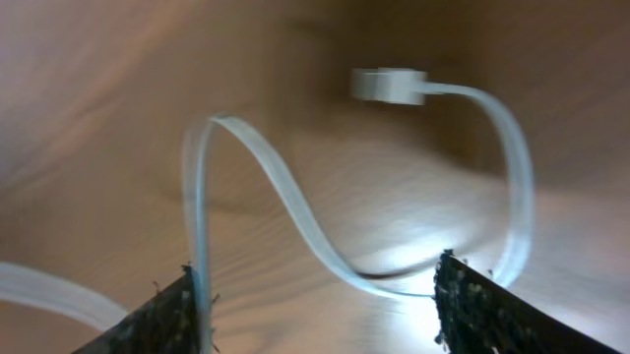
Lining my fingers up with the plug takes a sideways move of 3.1 cm right.
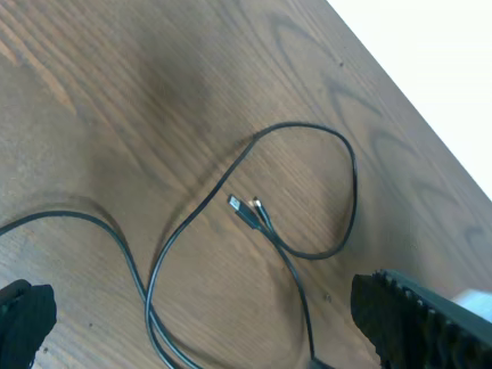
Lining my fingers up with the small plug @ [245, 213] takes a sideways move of 4.6 cm right.
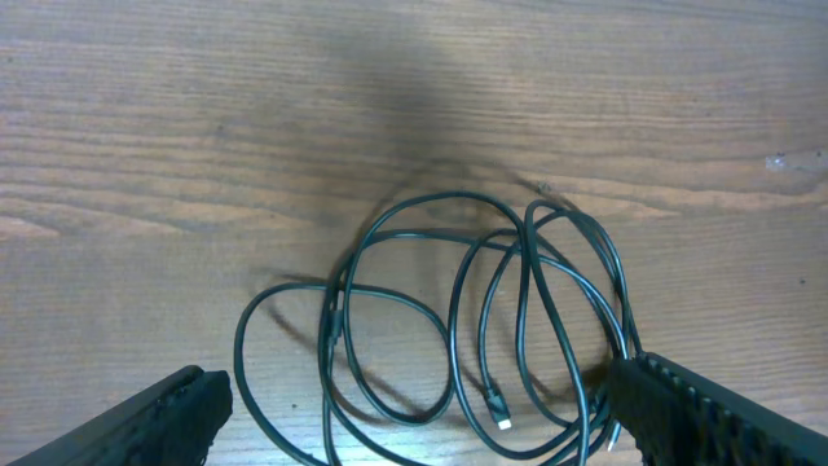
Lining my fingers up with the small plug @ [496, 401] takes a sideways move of 5.3 cm right.
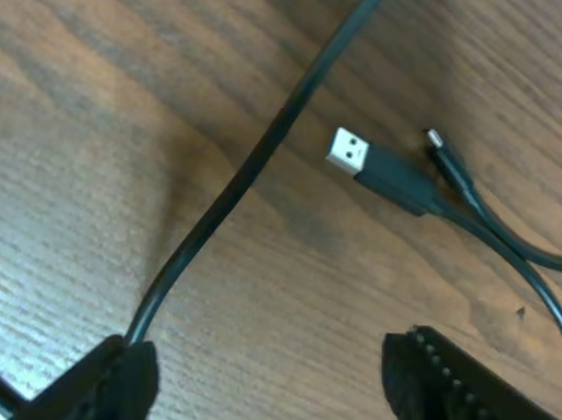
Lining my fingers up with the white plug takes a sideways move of 2.9 cm right.
